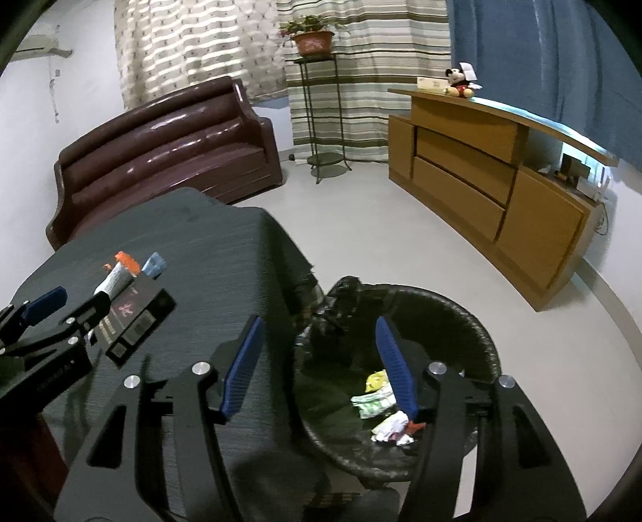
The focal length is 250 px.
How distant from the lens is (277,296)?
225 mm

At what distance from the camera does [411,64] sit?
1176mm

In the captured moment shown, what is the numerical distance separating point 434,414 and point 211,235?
11.02 inches

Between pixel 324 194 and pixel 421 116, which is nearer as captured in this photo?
pixel 421 116

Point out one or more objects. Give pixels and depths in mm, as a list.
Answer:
- black-lined bin [462,321]: 256 mm

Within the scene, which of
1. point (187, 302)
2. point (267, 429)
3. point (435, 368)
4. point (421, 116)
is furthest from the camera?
point (421, 116)

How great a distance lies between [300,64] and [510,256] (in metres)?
1.641

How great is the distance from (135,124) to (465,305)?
7.691 feet

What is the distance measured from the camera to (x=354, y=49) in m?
1.281

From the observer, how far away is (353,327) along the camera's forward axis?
11.51 inches

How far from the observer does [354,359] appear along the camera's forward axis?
0.297m

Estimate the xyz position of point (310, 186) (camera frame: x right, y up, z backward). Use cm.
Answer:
(-7.2, 48.8, -163.6)

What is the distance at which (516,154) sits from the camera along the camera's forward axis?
579 mm

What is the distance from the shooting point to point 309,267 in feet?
1.189

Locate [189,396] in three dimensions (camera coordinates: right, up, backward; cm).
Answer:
(-3.9, -4.2, -5.8)

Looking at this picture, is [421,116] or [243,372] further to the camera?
[421,116]

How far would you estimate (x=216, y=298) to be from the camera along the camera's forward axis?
19.1 centimetres

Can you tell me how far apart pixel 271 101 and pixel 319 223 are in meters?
1.284
